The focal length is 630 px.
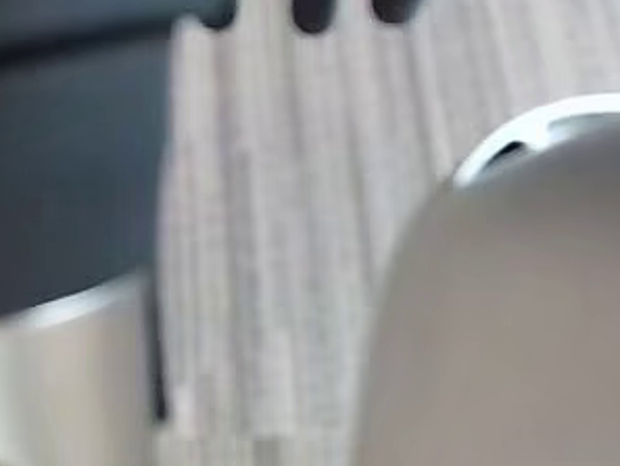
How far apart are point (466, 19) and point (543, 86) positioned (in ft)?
0.337

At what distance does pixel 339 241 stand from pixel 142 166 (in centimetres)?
59.0

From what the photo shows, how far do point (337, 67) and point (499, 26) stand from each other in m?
0.164

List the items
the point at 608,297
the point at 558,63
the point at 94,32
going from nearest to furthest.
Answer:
the point at 94,32 → the point at 608,297 → the point at 558,63

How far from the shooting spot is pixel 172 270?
69.0cm

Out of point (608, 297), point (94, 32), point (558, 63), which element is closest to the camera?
point (94, 32)

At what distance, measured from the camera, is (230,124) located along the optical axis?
0.703m

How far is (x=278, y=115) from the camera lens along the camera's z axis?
2.256 ft

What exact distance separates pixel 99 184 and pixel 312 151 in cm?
62.4

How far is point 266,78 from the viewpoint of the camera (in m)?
0.702

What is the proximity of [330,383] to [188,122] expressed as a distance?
0.329m

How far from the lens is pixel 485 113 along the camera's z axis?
2.041 feet

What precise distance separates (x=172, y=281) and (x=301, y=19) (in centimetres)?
55.2

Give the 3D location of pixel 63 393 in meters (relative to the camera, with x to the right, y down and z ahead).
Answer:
(-0.024, 0.016, 0.060)

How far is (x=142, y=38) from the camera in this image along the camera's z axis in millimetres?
45

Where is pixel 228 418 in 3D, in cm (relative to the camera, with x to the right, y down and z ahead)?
(-8.1, 18.1, 63.7)

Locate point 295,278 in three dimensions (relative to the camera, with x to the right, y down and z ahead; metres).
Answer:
(-0.016, 0.045, 0.645)

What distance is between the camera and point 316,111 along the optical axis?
0.674 m

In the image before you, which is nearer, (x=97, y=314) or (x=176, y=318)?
(x=97, y=314)

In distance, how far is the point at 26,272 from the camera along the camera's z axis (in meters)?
0.053

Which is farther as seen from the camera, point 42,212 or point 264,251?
point 264,251

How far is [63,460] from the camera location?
6.3cm

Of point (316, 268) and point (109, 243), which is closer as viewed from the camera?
point (109, 243)
